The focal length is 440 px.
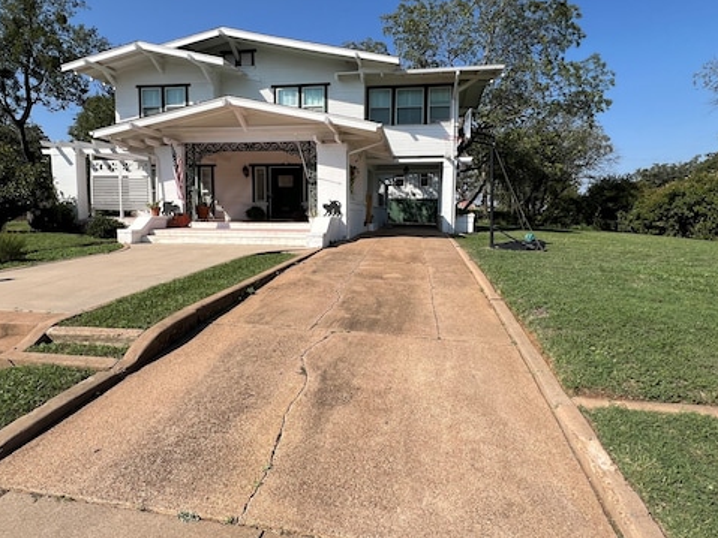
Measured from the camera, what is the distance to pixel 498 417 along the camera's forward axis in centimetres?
318

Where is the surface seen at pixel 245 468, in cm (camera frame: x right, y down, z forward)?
(-67, 116, 259)

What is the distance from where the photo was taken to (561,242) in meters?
13.2

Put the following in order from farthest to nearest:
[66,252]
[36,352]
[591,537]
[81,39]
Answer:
[81,39] → [66,252] → [36,352] → [591,537]

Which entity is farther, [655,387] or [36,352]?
[36,352]

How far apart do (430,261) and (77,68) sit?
1551cm

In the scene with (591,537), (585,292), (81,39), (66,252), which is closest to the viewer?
(591,537)

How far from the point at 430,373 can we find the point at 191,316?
8.74 feet

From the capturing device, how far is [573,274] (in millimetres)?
7116

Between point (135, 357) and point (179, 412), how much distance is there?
1002 millimetres

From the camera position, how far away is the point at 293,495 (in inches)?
94.0

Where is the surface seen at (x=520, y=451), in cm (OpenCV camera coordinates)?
(101, 114, 280)

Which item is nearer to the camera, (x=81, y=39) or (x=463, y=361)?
(x=463, y=361)

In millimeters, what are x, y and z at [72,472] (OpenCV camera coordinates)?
(-1660, 1175, 2550)

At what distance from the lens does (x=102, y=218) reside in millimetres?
14956

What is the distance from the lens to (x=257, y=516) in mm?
2233

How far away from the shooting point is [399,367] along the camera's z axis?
12.8 feet

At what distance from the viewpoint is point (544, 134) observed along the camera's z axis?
21.5m

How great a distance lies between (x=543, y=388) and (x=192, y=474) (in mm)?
2626

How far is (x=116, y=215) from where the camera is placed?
17814 millimetres

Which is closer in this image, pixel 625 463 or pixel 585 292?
pixel 625 463

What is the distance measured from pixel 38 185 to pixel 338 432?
16.6 meters

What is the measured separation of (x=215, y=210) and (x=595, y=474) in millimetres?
15410
